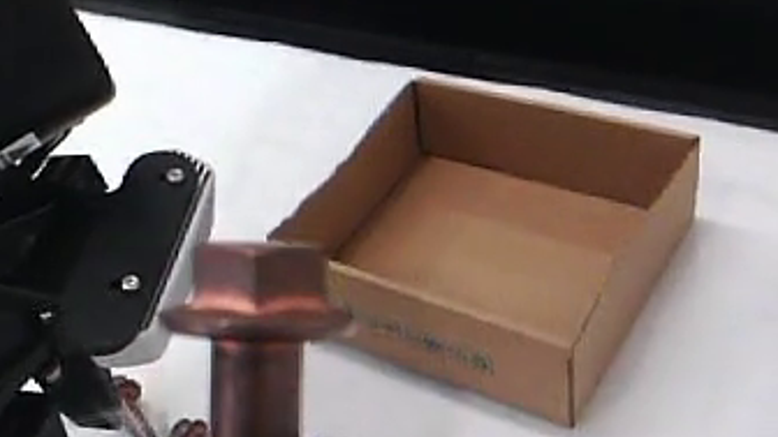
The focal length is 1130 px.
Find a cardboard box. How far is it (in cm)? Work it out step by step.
Pixel: (501, 232)
Opposite edges: (333, 171), (650, 289)
Span in pixels = √((650 - 333)² + (289 - 171)²) = 338 px
Actual span ≈ 16.0 cm
Distance = focal length · actual span / span in pixels = 1130 · 16.0 / 338 = 53.5 cm
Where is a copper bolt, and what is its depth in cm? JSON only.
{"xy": [260, 306], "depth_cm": 10.3}
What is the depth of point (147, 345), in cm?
33.6
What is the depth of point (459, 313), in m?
0.463
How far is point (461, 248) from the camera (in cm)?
57.1
